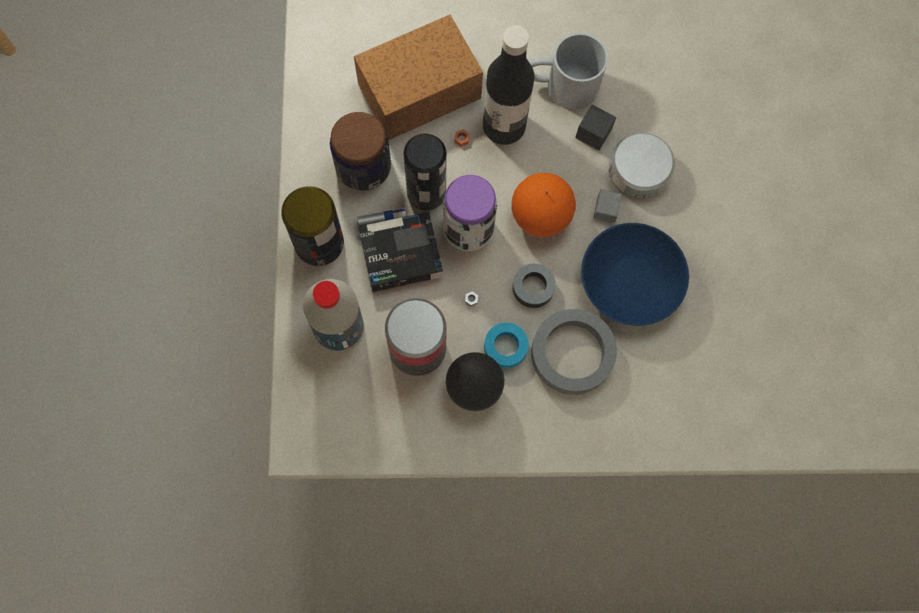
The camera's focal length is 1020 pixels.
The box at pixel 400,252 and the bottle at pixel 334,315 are 17 centimetres apart.
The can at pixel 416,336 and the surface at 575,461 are 26 centimetres apart.
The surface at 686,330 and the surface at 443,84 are 45 centimetres apart.
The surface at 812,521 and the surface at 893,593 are 19 centimetres apart.
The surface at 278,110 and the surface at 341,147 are 92 centimetres apart.
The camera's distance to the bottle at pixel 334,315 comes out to 119 centimetres.
